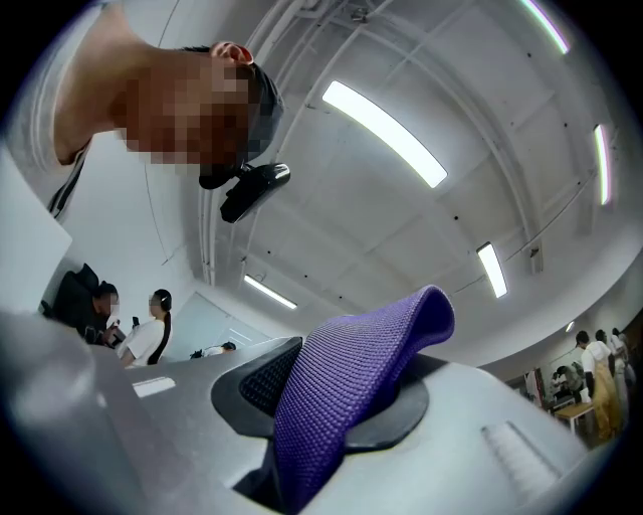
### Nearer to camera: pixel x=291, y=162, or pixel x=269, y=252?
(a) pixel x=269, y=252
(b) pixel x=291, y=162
b

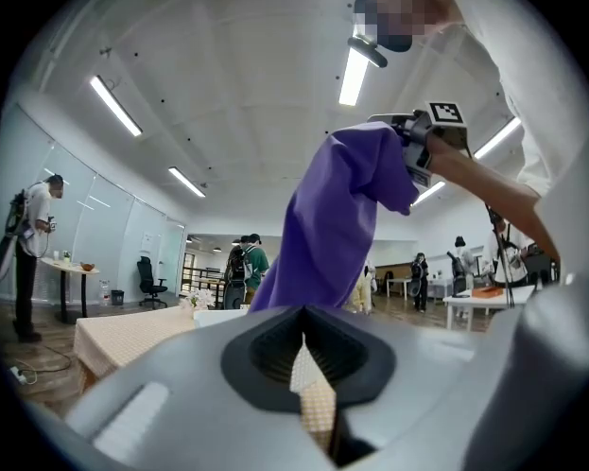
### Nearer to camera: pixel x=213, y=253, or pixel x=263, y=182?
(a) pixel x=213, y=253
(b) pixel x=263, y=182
b

